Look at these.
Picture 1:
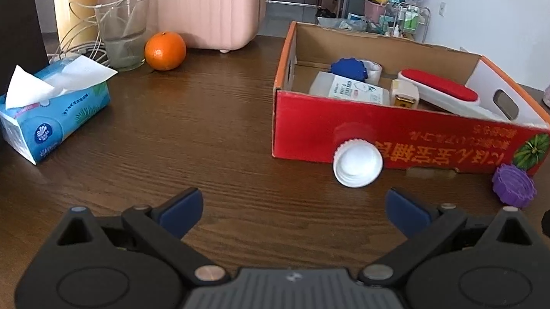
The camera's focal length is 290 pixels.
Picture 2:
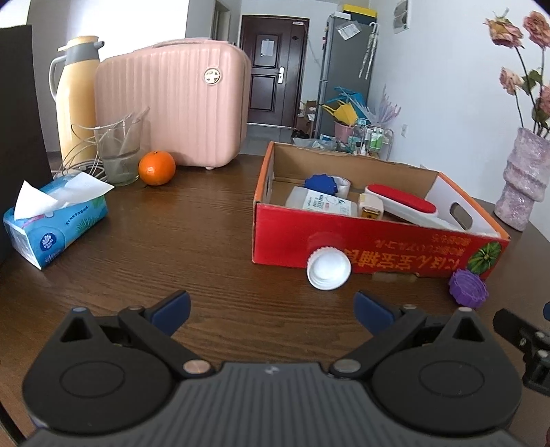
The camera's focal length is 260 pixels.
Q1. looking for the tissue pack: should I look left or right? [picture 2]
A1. left

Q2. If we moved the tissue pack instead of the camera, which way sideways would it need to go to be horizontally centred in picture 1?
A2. right

